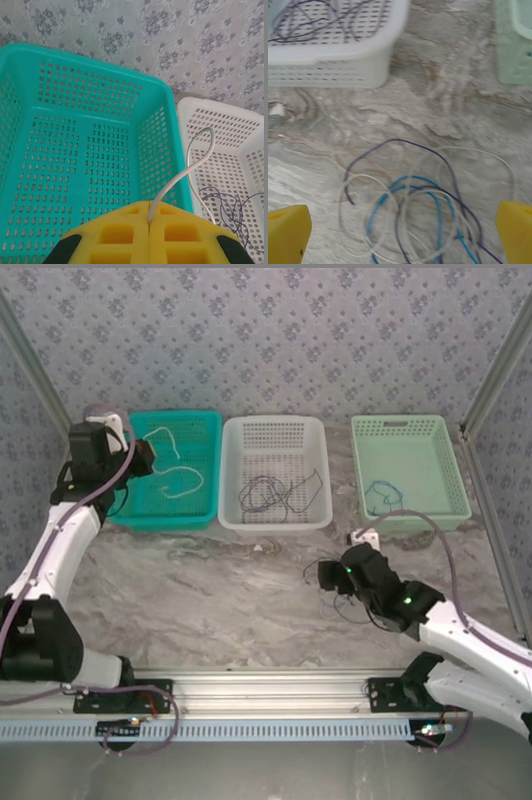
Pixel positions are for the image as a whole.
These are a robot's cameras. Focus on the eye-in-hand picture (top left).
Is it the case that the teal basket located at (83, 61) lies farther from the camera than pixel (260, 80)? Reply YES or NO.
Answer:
NO
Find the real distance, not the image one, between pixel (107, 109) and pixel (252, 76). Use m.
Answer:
0.339 meters
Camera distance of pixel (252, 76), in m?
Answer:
0.474 meters
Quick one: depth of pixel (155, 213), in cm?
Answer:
7.6 centimeters
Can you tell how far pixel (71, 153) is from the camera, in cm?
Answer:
36.2 centimeters
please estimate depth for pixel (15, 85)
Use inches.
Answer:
12.5 inches
